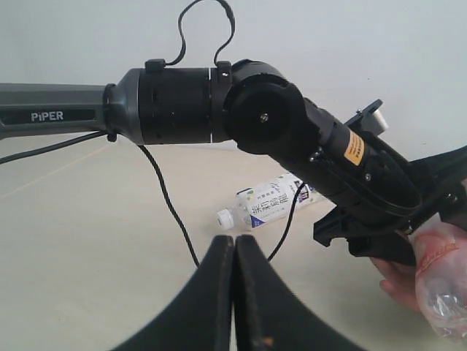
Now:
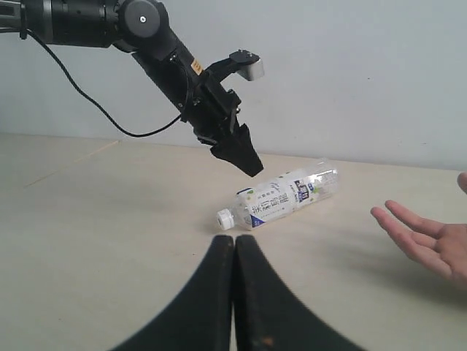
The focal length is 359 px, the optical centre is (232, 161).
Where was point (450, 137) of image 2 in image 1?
[449, 137]
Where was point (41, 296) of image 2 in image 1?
[40, 297]
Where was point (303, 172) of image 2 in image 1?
hidden
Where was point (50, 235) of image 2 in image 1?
[50, 237]
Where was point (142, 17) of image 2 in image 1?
moved
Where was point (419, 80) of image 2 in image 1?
[418, 80]
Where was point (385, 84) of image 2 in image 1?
[384, 84]
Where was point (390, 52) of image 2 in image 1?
[389, 52]
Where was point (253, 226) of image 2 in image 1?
[253, 226]
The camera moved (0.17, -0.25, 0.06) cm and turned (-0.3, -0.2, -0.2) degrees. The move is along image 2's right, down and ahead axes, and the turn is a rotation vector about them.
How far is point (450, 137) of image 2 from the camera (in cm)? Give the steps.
Match in image 1: (449, 137)
Lens distortion: small
With the camera's turn undone = (449, 137) rotated by (0.3, 0.2, 0.2) degrees = (451, 136)
Disparity in x = 451 - 450 = 1 px, too small to triangulate
Estimated depth ≈ 63.2 cm
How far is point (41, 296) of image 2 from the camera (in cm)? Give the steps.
Match in image 1: (40, 297)
Lens distortion: small
With the camera's turn undone = (40, 297) rotated by (0.3, 0.2, 0.2) degrees = (42, 294)
Disparity in y = 294 - 296 = -2 px, too small to triangulate
Estimated depth ≈ 51.0 cm
